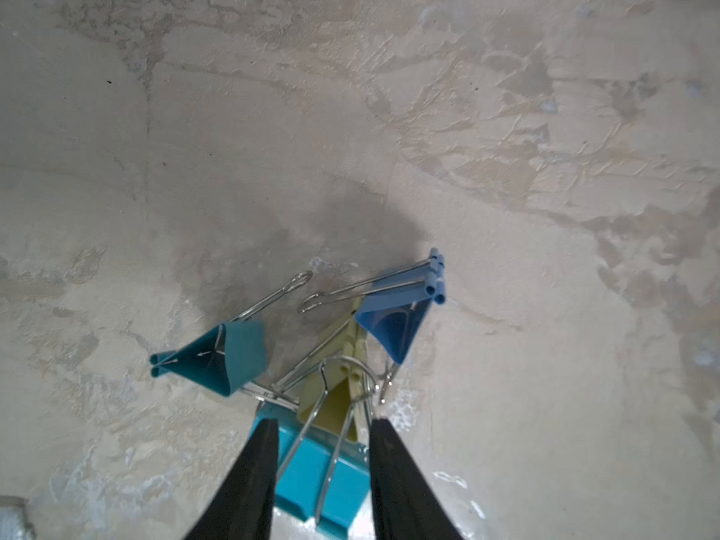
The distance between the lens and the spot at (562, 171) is 16.6 cm.
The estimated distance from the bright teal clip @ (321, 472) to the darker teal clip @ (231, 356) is 5.4 cm.
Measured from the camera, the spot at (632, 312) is 16.8 cm away.
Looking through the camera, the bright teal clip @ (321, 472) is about 11.7 cm away.
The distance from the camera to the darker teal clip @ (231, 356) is 11.4 cm.
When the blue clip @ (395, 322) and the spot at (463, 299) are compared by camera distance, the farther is the spot at (463, 299).
